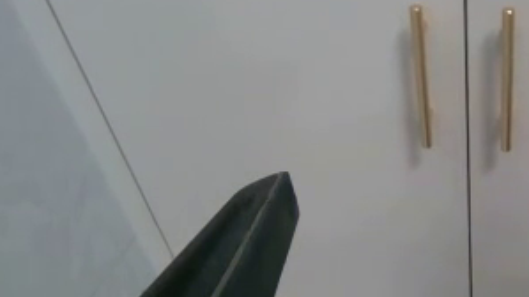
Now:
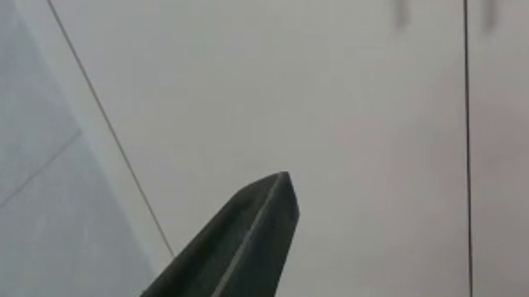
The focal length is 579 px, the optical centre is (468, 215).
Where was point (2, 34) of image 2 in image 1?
[76, 170]
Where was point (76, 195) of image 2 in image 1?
[131, 291]
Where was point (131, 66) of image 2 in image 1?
[182, 189]
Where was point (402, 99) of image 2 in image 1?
[413, 217]
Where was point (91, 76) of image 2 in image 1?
[146, 196]
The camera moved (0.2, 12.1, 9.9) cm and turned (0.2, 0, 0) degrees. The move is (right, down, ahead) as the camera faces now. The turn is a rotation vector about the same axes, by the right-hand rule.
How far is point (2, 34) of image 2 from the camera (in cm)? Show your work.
Match in image 1: (76, 170)
Lens distortion: too large to triangulate
Estimated depth ≈ 52.9 cm
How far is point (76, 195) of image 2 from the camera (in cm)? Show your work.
Match in image 1: (131, 291)
Lens distortion: small
Without the rotation = (131, 291) rotated by (-0.2, 0, 0) degrees = (131, 293)
Parallax in y = 293 − 195 = 98 px
Pixels from centre = 293 − 215 = 78 px
Depth = (focal length × move down − pixels from centre × move ahead) ÷ parallax = (579 × 12.1 − 78 × 9.9) ÷ 98 = (7005.9 − 772.2) ÷ 98 = 6233.7 ÷ 98 = 63.6 cm
